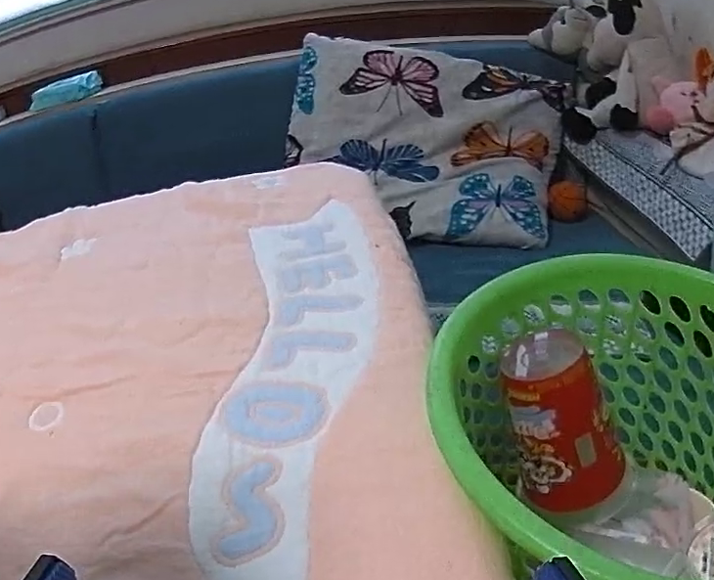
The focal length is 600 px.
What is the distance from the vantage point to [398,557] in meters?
0.222

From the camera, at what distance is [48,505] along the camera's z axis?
0.256m

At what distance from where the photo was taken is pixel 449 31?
1.542 m

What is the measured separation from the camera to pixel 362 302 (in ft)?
1.301

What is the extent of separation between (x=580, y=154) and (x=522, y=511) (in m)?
1.180

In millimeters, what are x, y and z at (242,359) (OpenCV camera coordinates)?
(-68, 41, 353)

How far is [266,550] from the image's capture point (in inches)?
9.06

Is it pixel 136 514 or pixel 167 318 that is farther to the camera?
pixel 167 318

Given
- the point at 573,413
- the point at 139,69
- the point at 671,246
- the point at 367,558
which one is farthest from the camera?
the point at 139,69

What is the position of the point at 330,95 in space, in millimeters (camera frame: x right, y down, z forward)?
(-50, -413, 1229)

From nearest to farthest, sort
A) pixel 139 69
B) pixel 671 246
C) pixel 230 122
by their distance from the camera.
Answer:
1. pixel 671 246
2. pixel 230 122
3. pixel 139 69

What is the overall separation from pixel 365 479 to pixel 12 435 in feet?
0.697

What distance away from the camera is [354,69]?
1222 mm

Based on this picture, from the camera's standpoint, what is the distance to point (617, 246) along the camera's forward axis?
1109mm

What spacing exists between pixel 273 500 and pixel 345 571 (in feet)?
0.171

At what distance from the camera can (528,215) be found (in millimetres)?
1142

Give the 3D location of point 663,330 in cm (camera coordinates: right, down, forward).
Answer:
(21.8, 2.0, 39.0)

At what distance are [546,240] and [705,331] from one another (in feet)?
2.546

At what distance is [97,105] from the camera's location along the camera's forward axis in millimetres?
1302

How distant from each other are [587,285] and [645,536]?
17.0 centimetres

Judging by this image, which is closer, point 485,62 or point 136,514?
point 136,514

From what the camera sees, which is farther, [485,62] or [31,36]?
[31,36]

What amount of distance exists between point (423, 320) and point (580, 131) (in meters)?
1.060
